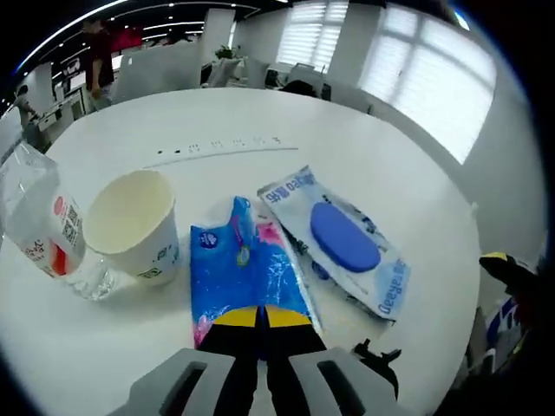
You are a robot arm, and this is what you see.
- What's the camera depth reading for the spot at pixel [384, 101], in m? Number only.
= 1.44
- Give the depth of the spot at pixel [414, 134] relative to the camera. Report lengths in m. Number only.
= 1.36
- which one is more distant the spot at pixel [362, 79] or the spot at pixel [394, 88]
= spot at pixel [362, 79]
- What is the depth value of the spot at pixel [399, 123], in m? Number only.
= 1.44
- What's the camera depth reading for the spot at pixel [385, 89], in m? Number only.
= 1.36
